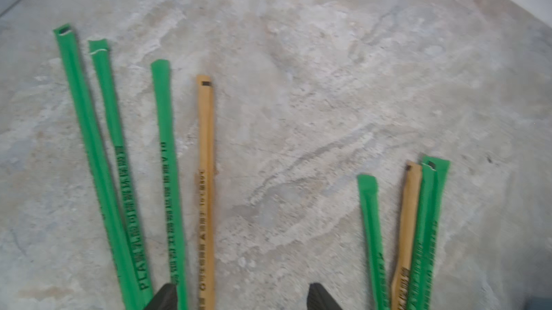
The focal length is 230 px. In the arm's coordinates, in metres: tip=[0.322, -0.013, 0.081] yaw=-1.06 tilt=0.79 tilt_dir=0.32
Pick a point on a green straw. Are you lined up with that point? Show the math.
Green straw: pixel (165, 166)
Where the gripper would land if lowered vertically: (227, 270)
Offset right in the image ≈ -0.046 m
Offset up in the image ≈ 0.066 m
Image right, in the arm's axes = (cos(yaw), sin(yaw)) = (cos(-1.06), sin(-1.06)) = (0.489, -0.872)
Image up, in the arm's axes = (-sin(yaw), cos(yaw)) = (0.872, 0.489)
Move = offset right × image right + offset up × image up = -0.046 × (0.489, -0.872) + 0.066 × (0.872, 0.489) = (0.035, 0.072) m
New position = tip + move = (0.322, -0.013) + (0.035, 0.072) = (0.357, 0.059) m
Length of the move = √(0.035² + 0.072²) = 0.080 m
Lined up (within 0.02 m)? 0.080 ≥ 0.02, so no
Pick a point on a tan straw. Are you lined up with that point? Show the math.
Tan straw: pixel (206, 184)
Where the gripper would land if lowered vertically: (227, 270)
Offset right in the image ≈ -0.016 m
Offset up in the image ≈ 0.054 m
Image right, in the arm's axes = (cos(yaw), sin(yaw)) = (cos(-1.06), sin(-1.06)) = (0.489, -0.872)
Image up, in the arm's axes = (-sin(yaw), cos(yaw)) = (0.872, 0.489)
Move = offset right × image right + offset up × image up = -0.016 × (0.489, -0.872) + 0.054 × (0.872, 0.489) = (0.039, 0.040) m
New position = tip + move = (0.322, -0.013) + (0.039, 0.040) = (0.361, 0.027) m
Length of the move = √(0.039² + 0.040²) = 0.056 m
Lined up (within 0.02 m)? 0.056 ≥ 0.02, so no
